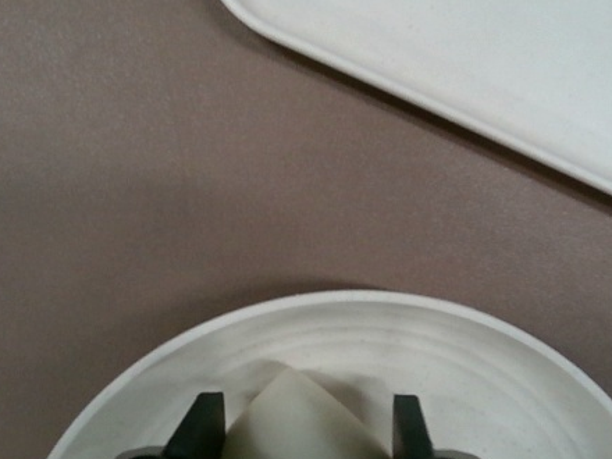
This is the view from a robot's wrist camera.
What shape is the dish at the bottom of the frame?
It's round, with only its upper part in view.

Check whether the distance from the camera to the spot at <582, 434> exceeds 60 millimetres. (yes/no)
Yes.

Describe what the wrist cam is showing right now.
A dark two-finger gripper is around a pale, pointed object over a round off-white plate on a brown surface, with part of a white tray-like item at the top right.

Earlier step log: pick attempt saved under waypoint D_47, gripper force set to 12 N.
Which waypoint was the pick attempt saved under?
It was saved under waypoint D_47.

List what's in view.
A round off-white plate, a pale pointed object, two dark gripper fingers, a white tray-like item and a brown surface.

